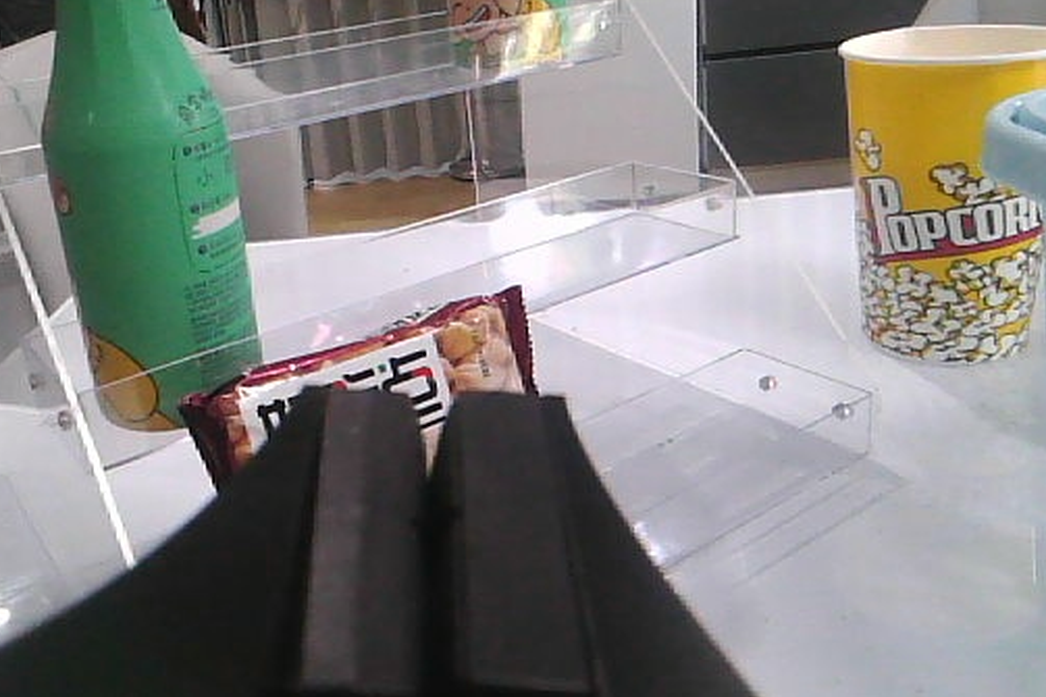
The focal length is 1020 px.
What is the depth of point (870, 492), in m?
0.468
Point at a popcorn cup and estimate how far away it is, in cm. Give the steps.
Pixel: (947, 236)
Edge pixels: (962, 26), (962, 363)
Size in pixels = 363 - 26 = 337 px
Real size ~ 19.2 cm
Depth = focal length * real size / size in pixels = 1020 * 19.2 / 337 = 58.1 cm
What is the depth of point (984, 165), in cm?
35.6
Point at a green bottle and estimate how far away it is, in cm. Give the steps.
Pixel: (144, 182)
Edge pixels: (47, 155), (223, 123)
Size in pixels = sqrt((223 - 47)**2 + (155 - 123)**2) = 179 px
Real size ~ 6.1 cm
Depth = focal length * real size / size in pixels = 1020 * 6.1 / 179 = 34.8 cm
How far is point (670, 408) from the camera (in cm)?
56.1
